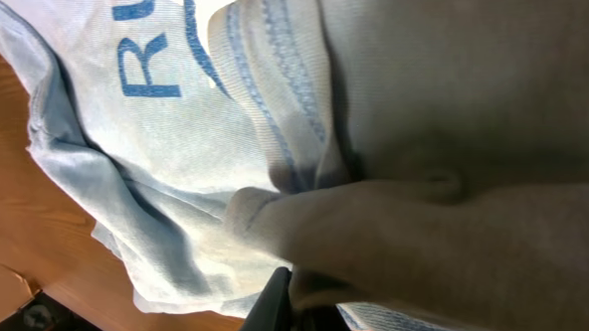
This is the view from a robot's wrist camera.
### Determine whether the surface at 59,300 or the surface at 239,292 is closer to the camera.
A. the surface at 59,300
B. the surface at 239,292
B

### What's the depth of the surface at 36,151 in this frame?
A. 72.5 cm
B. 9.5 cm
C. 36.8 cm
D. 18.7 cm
D

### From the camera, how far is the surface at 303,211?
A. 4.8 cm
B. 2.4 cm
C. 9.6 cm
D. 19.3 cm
C

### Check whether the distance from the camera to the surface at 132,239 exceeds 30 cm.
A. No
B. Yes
A

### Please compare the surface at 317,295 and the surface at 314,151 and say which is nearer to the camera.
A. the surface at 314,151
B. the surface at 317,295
B

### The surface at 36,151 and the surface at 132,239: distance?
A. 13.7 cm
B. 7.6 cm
B

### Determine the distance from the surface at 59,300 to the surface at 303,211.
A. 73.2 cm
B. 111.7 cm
A

